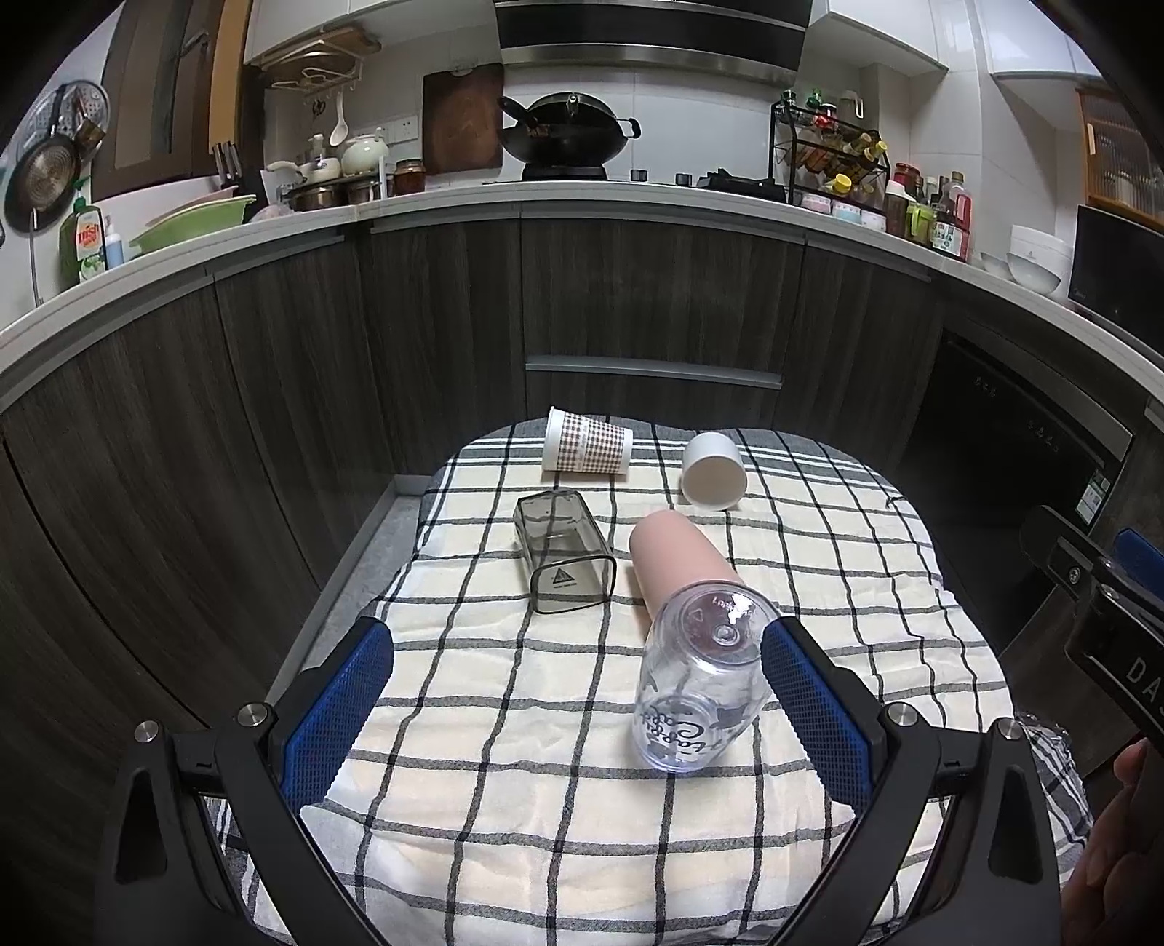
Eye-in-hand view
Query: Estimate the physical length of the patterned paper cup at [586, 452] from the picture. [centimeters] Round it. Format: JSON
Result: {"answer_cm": 9}
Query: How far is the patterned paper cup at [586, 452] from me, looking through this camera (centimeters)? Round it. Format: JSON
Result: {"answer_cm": 47}
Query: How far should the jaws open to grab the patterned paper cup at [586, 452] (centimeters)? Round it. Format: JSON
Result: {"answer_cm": 6}
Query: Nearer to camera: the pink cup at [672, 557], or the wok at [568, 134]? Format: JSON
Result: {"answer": "pink cup"}
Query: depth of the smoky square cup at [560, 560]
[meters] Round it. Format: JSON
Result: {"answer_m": 0.32}
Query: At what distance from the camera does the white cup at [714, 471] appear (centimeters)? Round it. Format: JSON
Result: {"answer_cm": 43}
